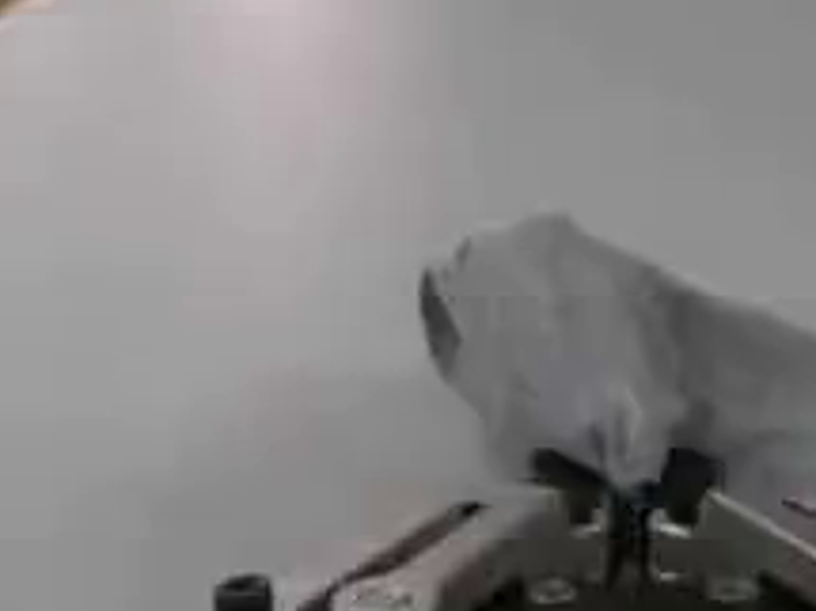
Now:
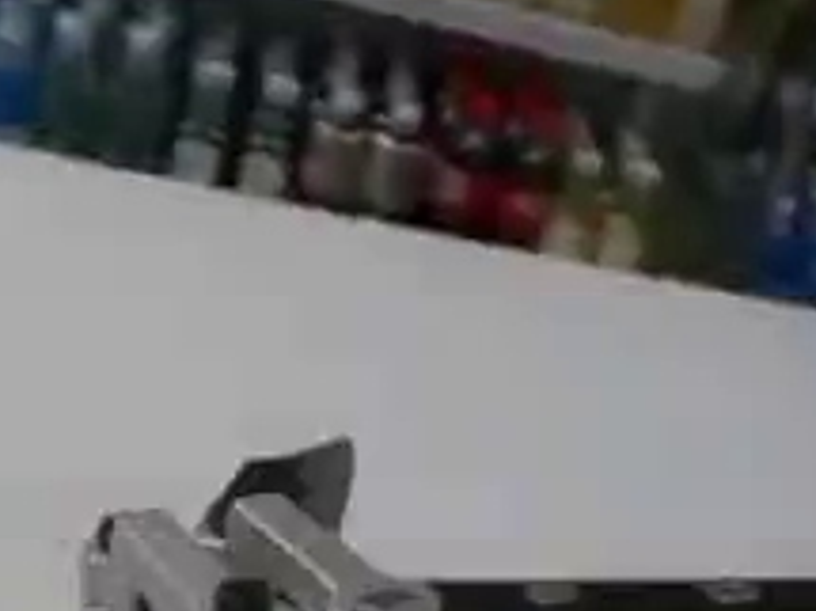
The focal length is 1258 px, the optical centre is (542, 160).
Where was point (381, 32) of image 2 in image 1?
out of view
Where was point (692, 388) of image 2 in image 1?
out of view
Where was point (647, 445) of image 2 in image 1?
out of view
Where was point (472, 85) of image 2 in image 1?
out of view
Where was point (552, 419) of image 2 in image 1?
out of view
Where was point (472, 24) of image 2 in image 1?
out of view
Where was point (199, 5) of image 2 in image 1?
out of view
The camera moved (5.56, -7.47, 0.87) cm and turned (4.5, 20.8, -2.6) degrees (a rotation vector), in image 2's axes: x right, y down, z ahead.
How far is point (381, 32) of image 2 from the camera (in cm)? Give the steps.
Match in image 1: out of view, so can't triangulate
Depth ≈ 158.0 cm
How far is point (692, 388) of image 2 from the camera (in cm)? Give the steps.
Match in image 1: out of view, so can't triangulate
Depth ≈ 58.0 cm
